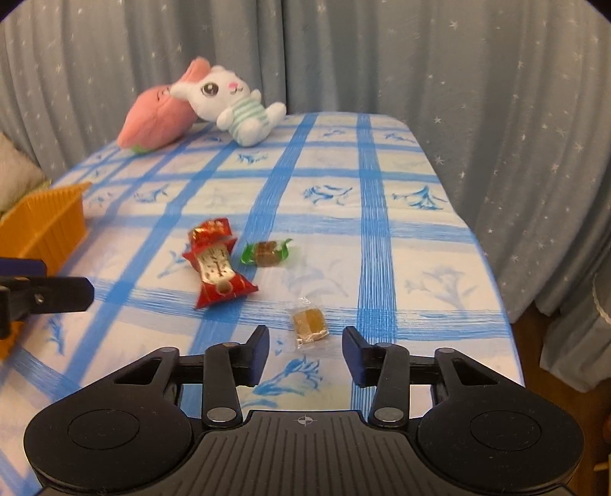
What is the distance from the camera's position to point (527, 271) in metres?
0.823

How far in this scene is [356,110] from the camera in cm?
63.2

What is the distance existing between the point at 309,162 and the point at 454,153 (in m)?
0.487

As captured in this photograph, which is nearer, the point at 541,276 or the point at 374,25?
the point at 374,25

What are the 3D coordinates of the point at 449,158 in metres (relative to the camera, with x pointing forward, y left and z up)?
(0.658, -0.386, 0.281)

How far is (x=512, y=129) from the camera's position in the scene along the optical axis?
1.988 ft

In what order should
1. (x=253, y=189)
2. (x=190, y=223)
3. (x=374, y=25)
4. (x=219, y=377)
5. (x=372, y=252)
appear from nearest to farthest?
(x=219, y=377)
(x=372, y=252)
(x=190, y=223)
(x=253, y=189)
(x=374, y=25)

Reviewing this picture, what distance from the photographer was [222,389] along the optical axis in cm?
6.6

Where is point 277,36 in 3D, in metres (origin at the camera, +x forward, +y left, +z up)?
(0.504, 0.064, 0.527)

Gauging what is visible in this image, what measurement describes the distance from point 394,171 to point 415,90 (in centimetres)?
40.4

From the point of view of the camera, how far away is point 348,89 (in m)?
0.589

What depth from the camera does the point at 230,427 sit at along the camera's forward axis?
54mm

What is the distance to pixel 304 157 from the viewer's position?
40.3cm

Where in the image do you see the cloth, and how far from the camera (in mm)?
(382, 237), 266 mm

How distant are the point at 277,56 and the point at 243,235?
0.530 meters

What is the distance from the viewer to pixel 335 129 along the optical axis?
0.498m

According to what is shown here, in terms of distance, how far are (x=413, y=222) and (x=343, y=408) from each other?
0.199 meters

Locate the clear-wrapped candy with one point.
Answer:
[308,323]
